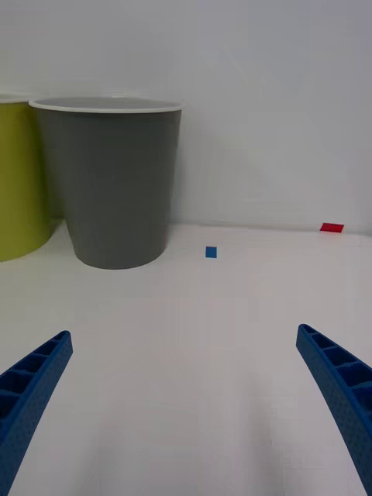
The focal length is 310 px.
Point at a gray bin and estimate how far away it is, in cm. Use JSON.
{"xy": [116, 183], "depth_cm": 39.1}
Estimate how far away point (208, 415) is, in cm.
27.6
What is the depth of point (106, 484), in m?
0.23
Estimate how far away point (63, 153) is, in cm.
37.2
